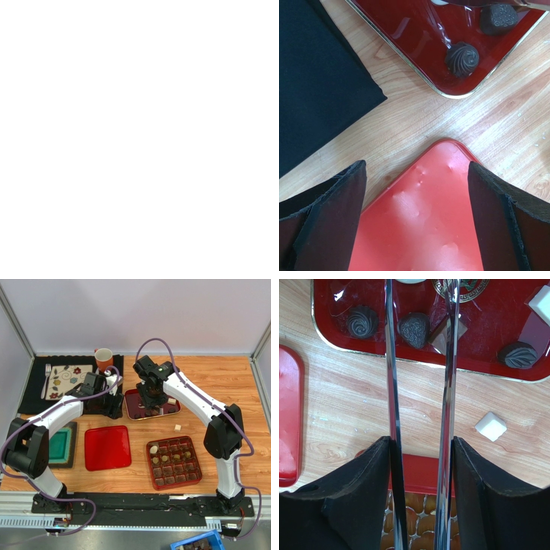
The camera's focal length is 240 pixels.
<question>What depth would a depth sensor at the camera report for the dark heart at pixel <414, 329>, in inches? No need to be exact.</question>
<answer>9</answer>
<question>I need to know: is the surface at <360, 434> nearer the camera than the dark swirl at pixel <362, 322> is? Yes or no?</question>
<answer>No</answer>
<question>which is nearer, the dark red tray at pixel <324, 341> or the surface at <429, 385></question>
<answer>dark red tray at pixel <324, 341></answer>
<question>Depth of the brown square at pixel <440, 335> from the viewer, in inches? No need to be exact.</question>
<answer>9</answer>
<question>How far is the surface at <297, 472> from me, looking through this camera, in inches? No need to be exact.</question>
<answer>12</answer>
